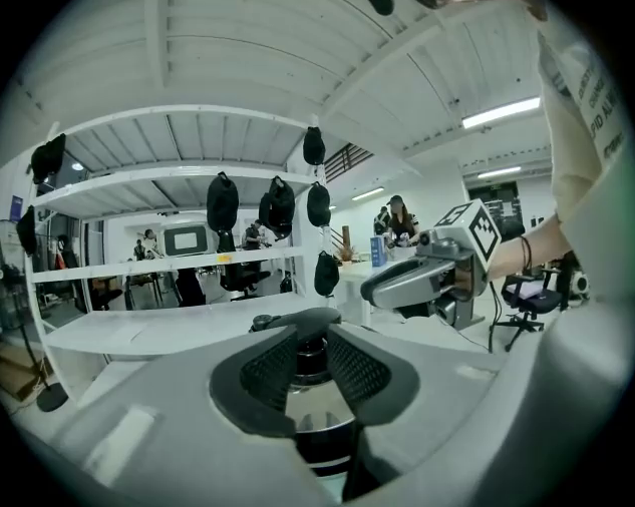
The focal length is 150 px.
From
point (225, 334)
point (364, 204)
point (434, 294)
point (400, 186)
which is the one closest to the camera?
point (434, 294)

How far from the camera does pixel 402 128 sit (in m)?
1.974

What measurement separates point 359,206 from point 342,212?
29.27 inches

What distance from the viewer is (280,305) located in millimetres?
1097

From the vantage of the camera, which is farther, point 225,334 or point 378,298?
point 225,334

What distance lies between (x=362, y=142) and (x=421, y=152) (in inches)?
54.35

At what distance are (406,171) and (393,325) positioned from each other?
3.959 m

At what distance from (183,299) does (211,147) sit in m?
1.821

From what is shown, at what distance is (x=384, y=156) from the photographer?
8.223 feet

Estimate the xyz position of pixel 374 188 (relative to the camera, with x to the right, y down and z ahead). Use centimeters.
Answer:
(174.8, -196.8, 427.5)

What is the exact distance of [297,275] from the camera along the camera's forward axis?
1.404 meters

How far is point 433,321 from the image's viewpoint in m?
1.591

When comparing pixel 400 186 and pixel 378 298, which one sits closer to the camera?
pixel 378 298

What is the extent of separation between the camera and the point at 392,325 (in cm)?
168.4

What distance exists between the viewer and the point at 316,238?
54.20 inches

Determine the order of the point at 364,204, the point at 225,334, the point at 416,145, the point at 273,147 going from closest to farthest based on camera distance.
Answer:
the point at 225,334 → the point at 273,147 → the point at 416,145 → the point at 364,204

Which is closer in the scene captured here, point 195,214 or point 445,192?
point 195,214

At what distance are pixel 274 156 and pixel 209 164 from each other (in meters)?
0.585

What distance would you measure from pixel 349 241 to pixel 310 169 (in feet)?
11.656

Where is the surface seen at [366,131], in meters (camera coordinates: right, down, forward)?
(0.834, -2.030, 2.071)

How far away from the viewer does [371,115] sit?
5.709 ft

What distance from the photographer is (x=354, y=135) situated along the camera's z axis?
197.8cm

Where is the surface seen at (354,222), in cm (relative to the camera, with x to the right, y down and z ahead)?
(129.8, -107.0, 517.9)
